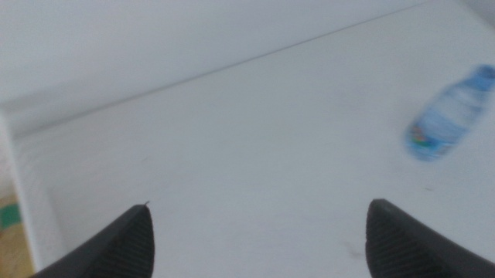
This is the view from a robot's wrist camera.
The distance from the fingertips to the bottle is 0.404 m.
